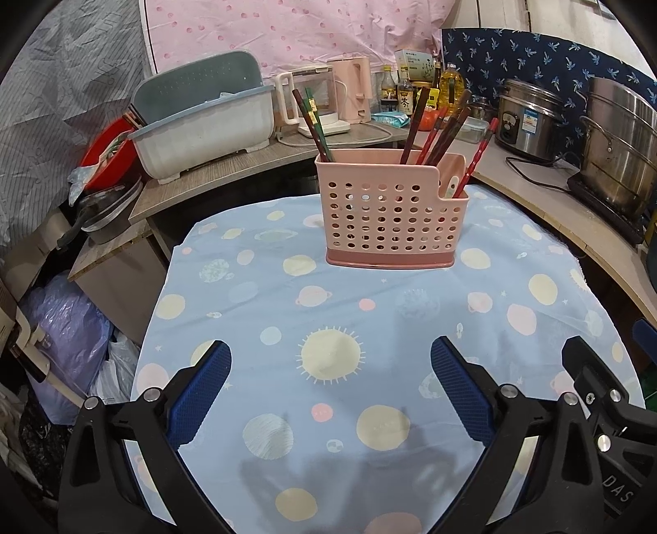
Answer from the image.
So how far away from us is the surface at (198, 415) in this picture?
The surface at (198, 415) has a depth from the camera of 7 cm.
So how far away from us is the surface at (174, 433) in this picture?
The surface at (174, 433) has a depth from the camera of 5 cm.
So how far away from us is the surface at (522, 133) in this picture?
The surface at (522, 133) has a depth from the camera of 54 cm.
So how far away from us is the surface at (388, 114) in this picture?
The surface at (388, 114) has a depth from the camera of 84 cm.
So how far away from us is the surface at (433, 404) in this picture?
The surface at (433, 404) has a depth from the camera of 20 cm.
